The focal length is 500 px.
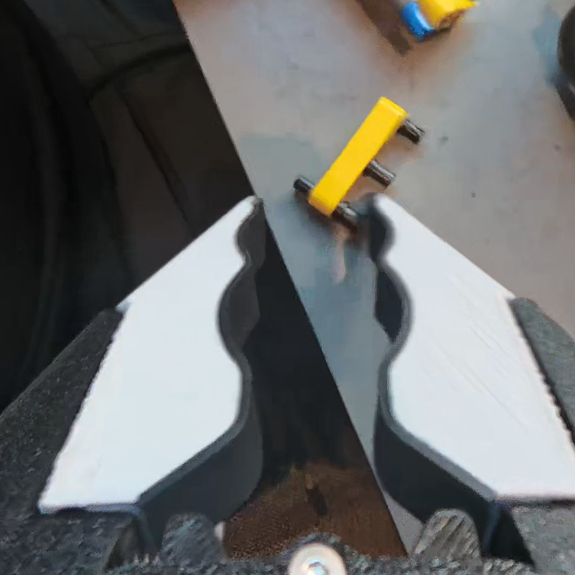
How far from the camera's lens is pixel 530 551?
0.190 ft

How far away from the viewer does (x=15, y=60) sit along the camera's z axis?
0.693ft

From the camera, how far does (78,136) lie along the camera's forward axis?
0.226 metres

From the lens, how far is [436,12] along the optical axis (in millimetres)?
137

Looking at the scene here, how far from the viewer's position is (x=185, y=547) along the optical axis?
0.060 metres

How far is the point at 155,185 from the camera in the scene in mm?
244

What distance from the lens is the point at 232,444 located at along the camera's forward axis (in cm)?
7.2

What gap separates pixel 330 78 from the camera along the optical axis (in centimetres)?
15.2

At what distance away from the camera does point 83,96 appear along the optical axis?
237 millimetres
